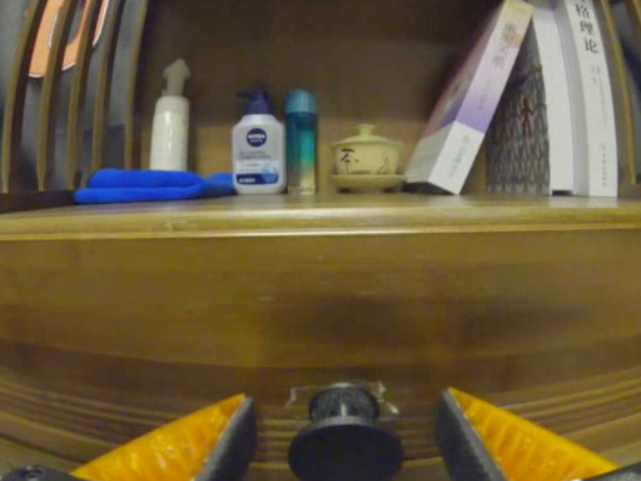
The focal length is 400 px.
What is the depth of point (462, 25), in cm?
53.3
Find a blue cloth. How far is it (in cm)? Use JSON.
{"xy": [120, 186], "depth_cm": 37.0}
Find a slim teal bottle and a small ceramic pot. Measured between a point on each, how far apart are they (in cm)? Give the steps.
Slim teal bottle: pixel (299, 100), depth ~ 50.4 cm
Small ceramic pot: pixel (366, 154), depth ~ 50.9 cm
Difference across the image ~ 12.2 cm
Depth difference = 50.9 - 50.4 = 0.5 cm
Distance = sqrt(difference across the image**2 + depth difference**2) = sqrt(12.2**2 + 0.5**2) = 12.2 cm
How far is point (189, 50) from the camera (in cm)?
53.1
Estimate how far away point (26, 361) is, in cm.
15.8
